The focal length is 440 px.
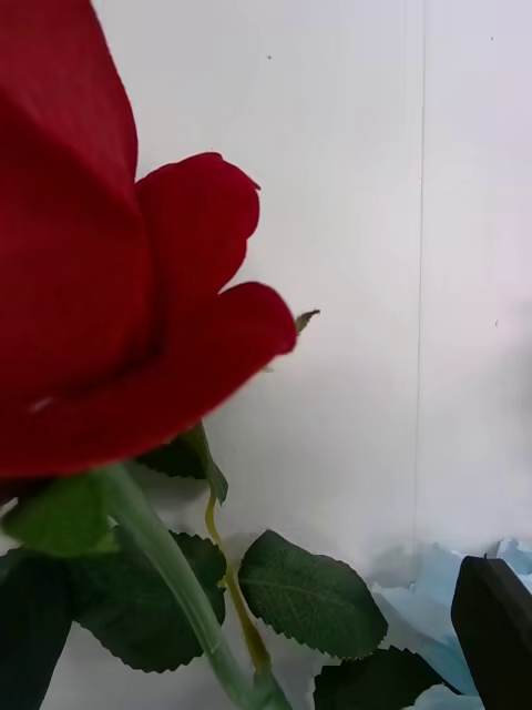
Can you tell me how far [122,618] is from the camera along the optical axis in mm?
96

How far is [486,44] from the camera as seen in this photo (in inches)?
5.87

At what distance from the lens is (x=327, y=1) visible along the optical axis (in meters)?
0.123

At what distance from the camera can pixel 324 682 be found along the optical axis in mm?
138

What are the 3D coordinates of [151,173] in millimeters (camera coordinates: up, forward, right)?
(44, 105, -27)

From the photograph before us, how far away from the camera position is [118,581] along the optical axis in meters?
0.097

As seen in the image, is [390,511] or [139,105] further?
[390,511]

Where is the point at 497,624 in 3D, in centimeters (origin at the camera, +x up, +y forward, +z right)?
(-5.3, 8.5, 4.6)

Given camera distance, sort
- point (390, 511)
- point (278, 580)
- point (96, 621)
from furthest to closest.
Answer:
1. point (390, 511)
2. point (278, 580)
3. point (96, 621)

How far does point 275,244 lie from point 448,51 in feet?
0.304

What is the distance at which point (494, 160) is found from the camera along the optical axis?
0.155 m

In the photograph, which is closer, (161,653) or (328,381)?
(161,653)

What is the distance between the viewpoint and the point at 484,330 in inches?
6.27

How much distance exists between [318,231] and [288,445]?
64 millimetres

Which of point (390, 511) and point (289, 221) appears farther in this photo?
point (390, 511)

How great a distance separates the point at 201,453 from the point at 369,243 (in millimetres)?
81

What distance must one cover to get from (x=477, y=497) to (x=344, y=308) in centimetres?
9.4

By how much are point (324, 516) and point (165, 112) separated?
12.3cm

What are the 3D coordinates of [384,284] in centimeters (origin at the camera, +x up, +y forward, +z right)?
(2.3, 13.9, 3.8)

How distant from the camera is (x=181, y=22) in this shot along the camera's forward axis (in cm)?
10.7

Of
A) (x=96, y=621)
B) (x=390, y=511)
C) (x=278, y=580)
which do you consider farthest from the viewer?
(x=390, y=511)

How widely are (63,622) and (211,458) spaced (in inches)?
1.94

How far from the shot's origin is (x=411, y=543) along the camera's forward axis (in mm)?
153
